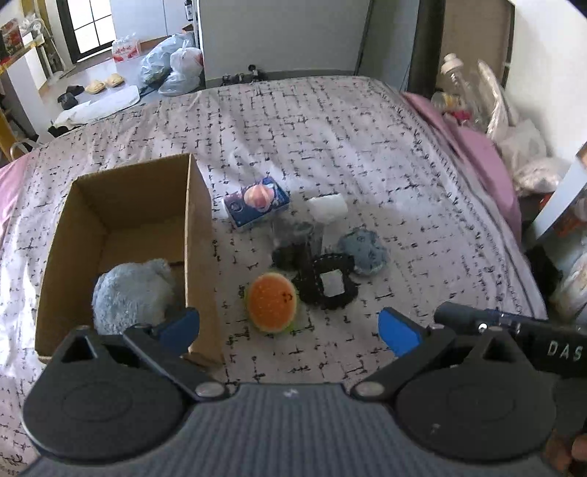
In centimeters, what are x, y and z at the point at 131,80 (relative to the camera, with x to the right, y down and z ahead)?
(-111.4, -115.4, 141.8)

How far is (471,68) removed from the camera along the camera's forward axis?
18.60 inches

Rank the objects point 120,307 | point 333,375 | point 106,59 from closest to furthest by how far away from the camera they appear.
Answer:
point 120,307, point 333,375, point 106,59

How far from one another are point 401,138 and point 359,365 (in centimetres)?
38.7

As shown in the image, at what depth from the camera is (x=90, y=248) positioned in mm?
264

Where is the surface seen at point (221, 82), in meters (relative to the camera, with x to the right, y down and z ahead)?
(-0.360, -0.857, 1.225)

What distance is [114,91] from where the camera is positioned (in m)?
1.350

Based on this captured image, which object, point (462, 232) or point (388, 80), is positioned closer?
point (462, 232)

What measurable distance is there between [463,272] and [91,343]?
38.5 centimetres

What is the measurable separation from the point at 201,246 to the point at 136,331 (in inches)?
6.40

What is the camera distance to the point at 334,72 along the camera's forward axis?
4.717 ft

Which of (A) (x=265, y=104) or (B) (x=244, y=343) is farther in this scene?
(A) (x=265, y=104)

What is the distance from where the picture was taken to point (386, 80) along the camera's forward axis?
4.044 ft

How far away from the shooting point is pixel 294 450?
41 mm

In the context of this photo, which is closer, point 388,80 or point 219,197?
point 219,197

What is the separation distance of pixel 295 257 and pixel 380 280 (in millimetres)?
104

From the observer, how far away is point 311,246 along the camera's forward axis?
28.1cm

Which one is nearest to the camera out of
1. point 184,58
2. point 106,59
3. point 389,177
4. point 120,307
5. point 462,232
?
point 120,307

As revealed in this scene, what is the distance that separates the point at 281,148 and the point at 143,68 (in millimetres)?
1476

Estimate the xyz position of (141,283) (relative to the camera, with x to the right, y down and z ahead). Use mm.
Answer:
(-126, 33, 205)

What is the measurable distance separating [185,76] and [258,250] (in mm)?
1412

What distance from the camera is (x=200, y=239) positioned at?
0.793 ft

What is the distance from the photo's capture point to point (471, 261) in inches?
12.49
